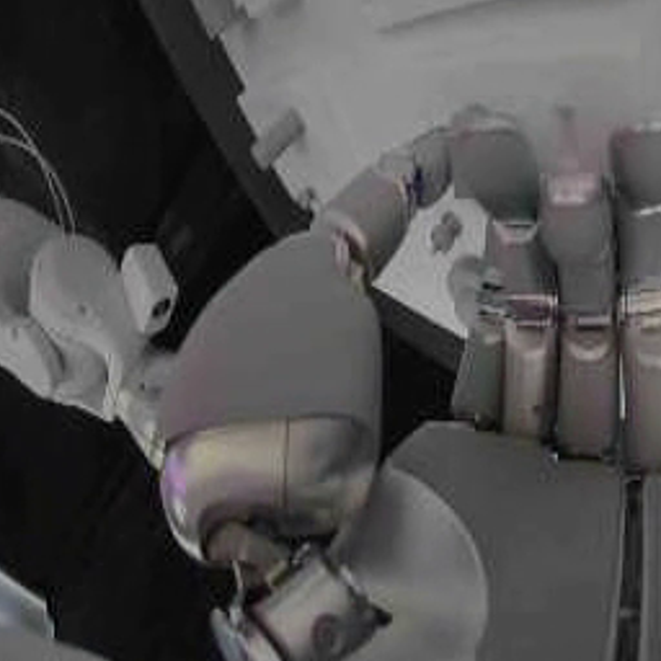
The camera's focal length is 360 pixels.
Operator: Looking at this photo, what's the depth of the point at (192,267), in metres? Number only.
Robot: 1.209
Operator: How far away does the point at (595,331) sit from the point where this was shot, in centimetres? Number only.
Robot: 7.4
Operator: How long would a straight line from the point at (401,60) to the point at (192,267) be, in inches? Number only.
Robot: 47.1
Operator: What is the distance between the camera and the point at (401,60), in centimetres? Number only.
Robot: 12.8
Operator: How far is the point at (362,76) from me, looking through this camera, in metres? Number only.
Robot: 0.156
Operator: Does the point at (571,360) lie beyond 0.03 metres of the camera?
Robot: yes
